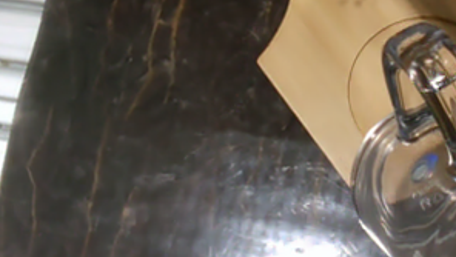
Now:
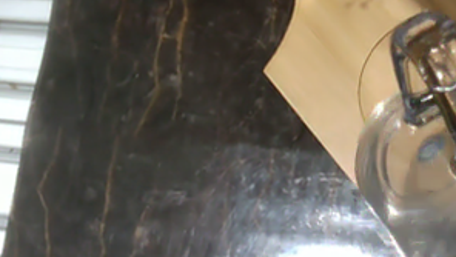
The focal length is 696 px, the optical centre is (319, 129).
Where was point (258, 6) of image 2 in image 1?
out of view
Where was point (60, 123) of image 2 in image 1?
[52, 102]
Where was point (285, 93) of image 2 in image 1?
[278, 85]
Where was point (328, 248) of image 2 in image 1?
[312, 235]
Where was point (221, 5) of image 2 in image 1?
out of view
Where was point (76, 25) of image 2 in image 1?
[72, 6]
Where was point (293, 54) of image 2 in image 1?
[286, 47]
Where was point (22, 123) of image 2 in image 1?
[13, 100]
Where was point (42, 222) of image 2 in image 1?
[29, 198]
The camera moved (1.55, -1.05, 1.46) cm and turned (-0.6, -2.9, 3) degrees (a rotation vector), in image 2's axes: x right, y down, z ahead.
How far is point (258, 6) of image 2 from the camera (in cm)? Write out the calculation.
In image 1: out of view, so can't triangulate
Estimated depth ~ 46.0 cm
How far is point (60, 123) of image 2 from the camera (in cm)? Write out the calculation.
In image 1: (52, 102)
Lens distortion: small
Without the rotation = (52, 102) rotated by (0.6, 2.9, -3) degrees = (90, 108)
Shift in x = 90 - 60 = 30 px
Pixels from centre = 90 - 319 = -229 px
Depth = (focal length * move right - pixels from centre * move ahead) / shift = (696 * 1.55 - (-229) * 1.46) / 30 = (1078.8 - (-334.34)) / 30 = 1413.14 / 30 = 47.1 cm
